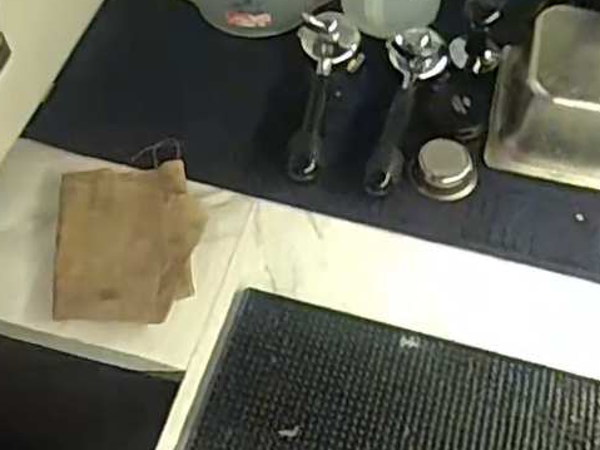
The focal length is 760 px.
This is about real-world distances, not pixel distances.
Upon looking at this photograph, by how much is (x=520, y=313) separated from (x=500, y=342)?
0.033m

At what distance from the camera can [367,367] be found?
0.668 metres

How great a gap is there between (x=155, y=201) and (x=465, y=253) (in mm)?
300

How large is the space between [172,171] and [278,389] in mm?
244

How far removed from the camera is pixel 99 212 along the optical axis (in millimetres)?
738

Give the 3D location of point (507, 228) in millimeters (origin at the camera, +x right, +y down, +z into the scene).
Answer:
(201, 4, 727)

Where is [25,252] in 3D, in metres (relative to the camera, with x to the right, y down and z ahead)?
(-0.256, 0.025, 0.733)

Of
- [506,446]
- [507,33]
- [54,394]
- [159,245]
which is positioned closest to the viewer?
[506,446]

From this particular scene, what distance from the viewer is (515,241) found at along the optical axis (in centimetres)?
72.2

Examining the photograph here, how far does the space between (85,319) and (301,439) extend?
0.215 meters

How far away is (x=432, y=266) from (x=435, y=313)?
4.8cm

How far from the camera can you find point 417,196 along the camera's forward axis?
0.743 metres

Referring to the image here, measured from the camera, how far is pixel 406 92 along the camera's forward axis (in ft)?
2.577

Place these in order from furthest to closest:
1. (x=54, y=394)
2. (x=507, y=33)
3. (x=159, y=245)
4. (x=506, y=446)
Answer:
(x=54, y=394)
(x=507, y=33)
(x=159, y=245)
(x=506, y=446)

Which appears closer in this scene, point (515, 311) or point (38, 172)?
point (515, 311)

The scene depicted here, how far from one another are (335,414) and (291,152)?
0.864 ft

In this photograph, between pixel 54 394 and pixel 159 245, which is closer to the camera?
pixel 159 245

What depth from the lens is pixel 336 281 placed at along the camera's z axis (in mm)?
712

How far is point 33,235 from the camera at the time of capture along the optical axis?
0.742 meters

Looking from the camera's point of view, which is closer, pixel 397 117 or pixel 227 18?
pixel 397 117

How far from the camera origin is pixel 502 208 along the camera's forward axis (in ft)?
2.426

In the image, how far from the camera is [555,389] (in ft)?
2.134

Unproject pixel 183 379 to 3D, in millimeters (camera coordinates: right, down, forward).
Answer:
(-100, 133, 675)
